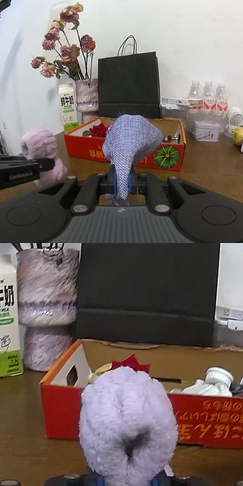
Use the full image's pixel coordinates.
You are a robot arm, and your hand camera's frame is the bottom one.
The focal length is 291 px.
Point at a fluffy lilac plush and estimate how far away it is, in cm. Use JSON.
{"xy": [128, 433], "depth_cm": 11.3}
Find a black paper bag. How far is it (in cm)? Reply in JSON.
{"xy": [149, 273], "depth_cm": 48.9}
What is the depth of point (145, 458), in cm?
11.7
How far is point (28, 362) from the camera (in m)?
0.565
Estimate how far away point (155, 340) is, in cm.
53.0
